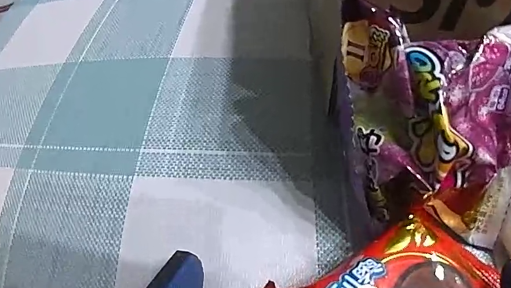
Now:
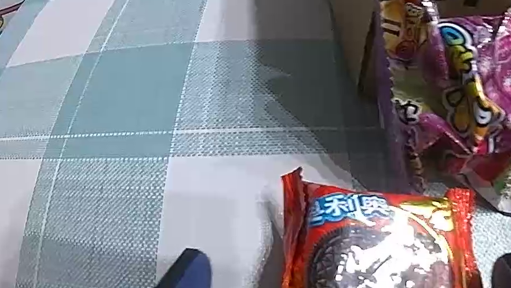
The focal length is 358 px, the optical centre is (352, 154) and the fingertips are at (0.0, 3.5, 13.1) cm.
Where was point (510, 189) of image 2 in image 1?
[482, 222]
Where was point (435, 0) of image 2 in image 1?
[405, 23]
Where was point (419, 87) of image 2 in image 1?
[383, 115]
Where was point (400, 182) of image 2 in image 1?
[361, 213]
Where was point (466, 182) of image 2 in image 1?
[435, 214]
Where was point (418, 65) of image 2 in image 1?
[381, 92]
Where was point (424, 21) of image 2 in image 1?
[390, 46]
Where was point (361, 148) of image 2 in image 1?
[326, 177]
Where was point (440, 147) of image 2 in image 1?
[402, 180]
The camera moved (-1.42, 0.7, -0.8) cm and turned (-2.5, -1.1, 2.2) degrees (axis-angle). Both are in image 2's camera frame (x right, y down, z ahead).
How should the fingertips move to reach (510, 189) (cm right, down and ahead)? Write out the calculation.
In image 1: (482, 222)
Lens distortion: too large to triangulate
Depth ≈ 18.4 cm
Right of the camera ≈ 8.8 cm
Down from the camera ≈ 2.0 cm
Offset = (right, down, depth) - fingertips = (8.8, 2.0, 18.4) - (0.0, 3.5, 13.1) = (8.8, -1.5, 5.3) cm
Would closing now pinch that exact spot? no
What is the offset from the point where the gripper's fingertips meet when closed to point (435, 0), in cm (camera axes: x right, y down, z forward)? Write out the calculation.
In image 1: (405, 23)
Lens distortion: too large to triangulate
Depth ≈ 15.3 cm
Right of the camera ≈ 3.9 cm
Down from the camera ≈ -7.1 cm
Offset = (right, down, depth) - fingertips = (3.9, -7.1, 15.3) - (0.0, 3.5, 13.1) = (3.9, -10.6, 2.2) cm
Would closing now pinch that exact spot? no
